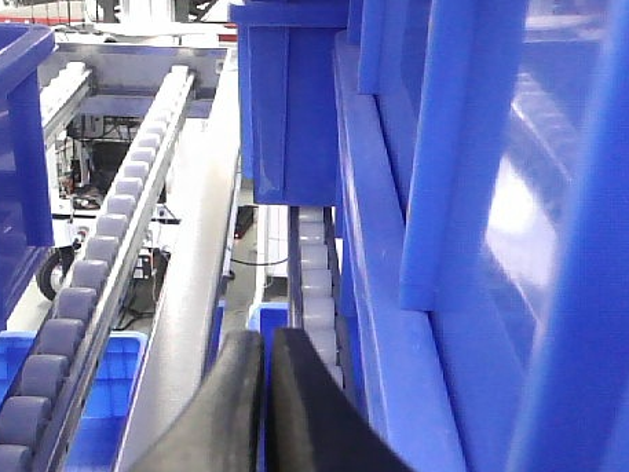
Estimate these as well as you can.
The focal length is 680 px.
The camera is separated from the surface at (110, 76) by 0.970 m.
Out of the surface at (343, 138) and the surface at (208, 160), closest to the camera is the surface at (343, 138).
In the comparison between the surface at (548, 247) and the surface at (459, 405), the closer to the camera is the surface at (548, 247).
